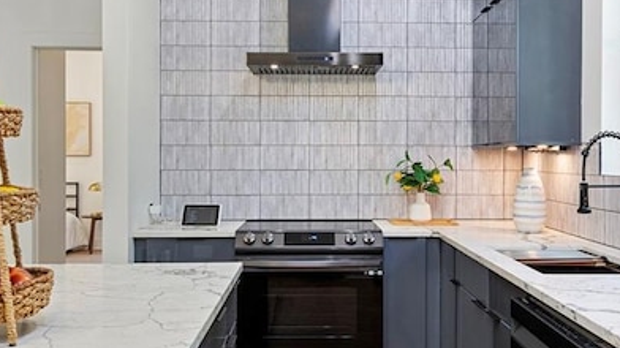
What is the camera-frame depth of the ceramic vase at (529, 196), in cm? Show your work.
Edge pixels: (530, 167), (530, 234)
Real size across the line of sight ≈ 32.3 cm
Size in pixels = 234 - 167 = 67 px
Focal length ≈ 670 px
Depth = focal length · real size / size in pixels = 670 · 32.3 / 67 = 323.0 cm
